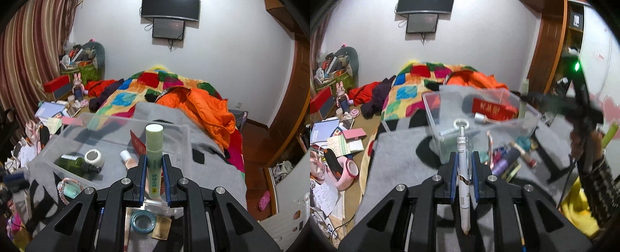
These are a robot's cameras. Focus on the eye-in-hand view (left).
How far are the pale green cylindrical tube near [154, 161] and the spot at [68, 96] from each other? No need to be exact. Answer: 134 centimetres
How far off is the spot at [145, 119] from whoever took this picture? No need to be exact. Answer: 38 centimetres
Which has the larger distance to the camera, the pale green cylindrical tube near [154, 161] or the spot at [64, 175]? Answer: The spot at [64, 175]
Which is nearest the camera out of the spot at [68, 96] and the spot at [189, 189]? Answer: The spot at [189, 189]
closer to camera: the spot at [250, 101] or the spot at [121, 182]? Answer: The spot at [121, 182]
Can you tell how far the spot at [241, 63] is from the camera? No need to be exact. Answer: 113 centimetres
